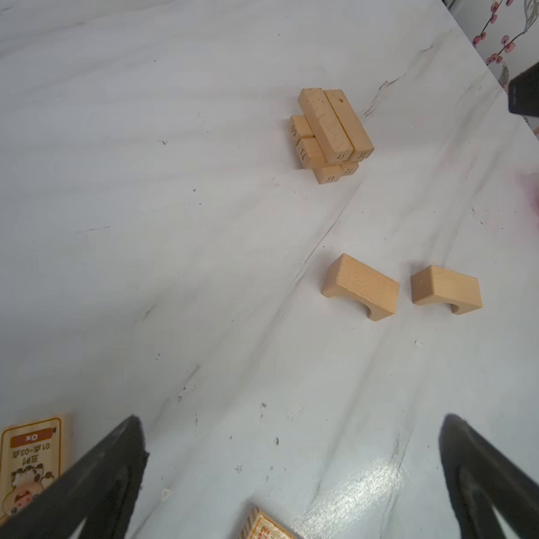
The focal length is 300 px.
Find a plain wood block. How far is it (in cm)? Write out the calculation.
Pixel: (323, 120)
Edges: (306, 88), (343, 161)
Apparent span = √((343 - 306)² + (161 - 88)²) = 82 px
Actual span ≈ 7.9 cm
Distance = focal length × actual span / apparent span = 300 × 7.9 / 82 = 28.9 cm
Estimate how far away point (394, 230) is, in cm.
33.6
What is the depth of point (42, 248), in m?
0.214
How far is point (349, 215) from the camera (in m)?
0.322
